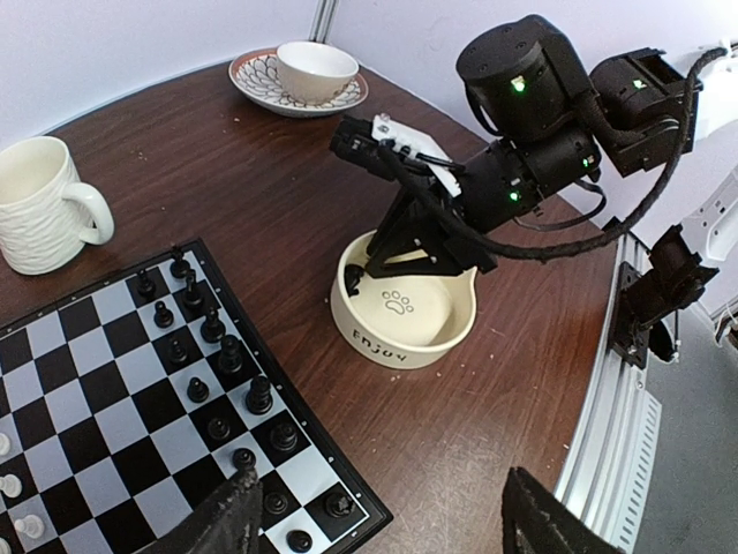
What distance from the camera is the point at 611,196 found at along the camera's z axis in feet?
1.972

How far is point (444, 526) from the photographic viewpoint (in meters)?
0.257

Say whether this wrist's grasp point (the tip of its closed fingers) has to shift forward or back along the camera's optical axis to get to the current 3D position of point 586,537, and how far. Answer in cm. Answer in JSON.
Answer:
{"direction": "back", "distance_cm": 3.6}

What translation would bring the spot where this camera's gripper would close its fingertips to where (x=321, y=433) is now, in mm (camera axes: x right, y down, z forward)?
(-42, 49, 166)

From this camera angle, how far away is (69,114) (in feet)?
1.249

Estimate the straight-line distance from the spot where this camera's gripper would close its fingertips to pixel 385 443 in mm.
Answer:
203

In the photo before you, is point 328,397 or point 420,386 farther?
point 420,386

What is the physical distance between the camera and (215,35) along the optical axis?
1.677 ft

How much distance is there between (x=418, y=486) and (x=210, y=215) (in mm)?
310

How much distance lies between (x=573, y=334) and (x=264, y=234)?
0.362m

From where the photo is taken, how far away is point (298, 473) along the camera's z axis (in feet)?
0.778

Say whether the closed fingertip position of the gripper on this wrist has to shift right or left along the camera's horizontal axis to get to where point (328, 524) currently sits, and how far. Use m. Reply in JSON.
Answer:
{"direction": "left", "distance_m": 0.035}

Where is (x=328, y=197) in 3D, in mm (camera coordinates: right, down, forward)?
(-57, -100, 419)

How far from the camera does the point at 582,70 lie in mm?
186

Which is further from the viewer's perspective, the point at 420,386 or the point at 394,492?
the point at 420,386

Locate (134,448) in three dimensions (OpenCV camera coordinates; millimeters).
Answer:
(-163, 106, 207)

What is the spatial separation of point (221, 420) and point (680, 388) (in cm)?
57.6

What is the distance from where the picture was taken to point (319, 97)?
48.2 centimetres

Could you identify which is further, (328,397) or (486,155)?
(328,397)

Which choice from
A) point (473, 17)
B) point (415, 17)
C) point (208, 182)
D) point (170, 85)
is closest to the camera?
point (208, 182)

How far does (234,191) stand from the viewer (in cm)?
38.4

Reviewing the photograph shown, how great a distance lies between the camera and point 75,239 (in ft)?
0.883

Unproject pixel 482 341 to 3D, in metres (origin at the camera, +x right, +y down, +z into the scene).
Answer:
(0.102, 0.052, 0.372)

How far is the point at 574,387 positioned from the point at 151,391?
39.8 cm

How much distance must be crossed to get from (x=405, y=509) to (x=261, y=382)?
0.467ft

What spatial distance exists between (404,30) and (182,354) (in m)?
0.691

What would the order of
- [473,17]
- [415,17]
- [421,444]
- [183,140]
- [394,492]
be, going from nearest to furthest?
[394,492], [421,444], [183,140], [473,17], [415,17]
